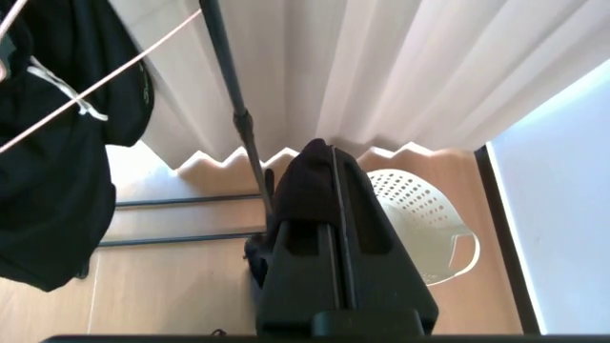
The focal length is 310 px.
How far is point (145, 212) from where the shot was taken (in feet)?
4.104

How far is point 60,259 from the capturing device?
1.815ft

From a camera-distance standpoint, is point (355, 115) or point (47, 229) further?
point (355, 115)

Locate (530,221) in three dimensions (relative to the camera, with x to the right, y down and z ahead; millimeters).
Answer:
(844, 185, 1122)

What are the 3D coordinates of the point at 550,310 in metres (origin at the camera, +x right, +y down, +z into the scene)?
(0.863, 0.484, 1.051)

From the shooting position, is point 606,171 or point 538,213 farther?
point 538,213

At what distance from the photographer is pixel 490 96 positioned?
97.3 cm

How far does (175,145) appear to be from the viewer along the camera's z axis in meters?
1.162

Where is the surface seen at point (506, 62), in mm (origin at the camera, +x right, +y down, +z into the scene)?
(536, -289, 797)

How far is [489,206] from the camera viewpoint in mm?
1333

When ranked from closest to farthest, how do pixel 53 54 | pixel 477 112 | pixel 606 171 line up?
1. pixel 53 54
2. pixel 606 171
3. pixel 477 112

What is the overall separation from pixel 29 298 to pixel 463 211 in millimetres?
1750

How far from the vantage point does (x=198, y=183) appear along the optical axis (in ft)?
4.280

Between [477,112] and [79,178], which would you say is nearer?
[79,178]

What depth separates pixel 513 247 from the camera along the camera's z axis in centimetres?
120.5

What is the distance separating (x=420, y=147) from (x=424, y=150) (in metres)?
0.039

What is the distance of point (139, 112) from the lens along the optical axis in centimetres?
70.3

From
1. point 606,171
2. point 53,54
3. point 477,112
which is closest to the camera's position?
point 53,54

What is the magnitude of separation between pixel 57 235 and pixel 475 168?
1507mm

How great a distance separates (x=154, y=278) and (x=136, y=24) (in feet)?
3.018

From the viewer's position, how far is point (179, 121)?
1050 mm

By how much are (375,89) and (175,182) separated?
91.0 cm

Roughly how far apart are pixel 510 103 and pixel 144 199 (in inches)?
56.23
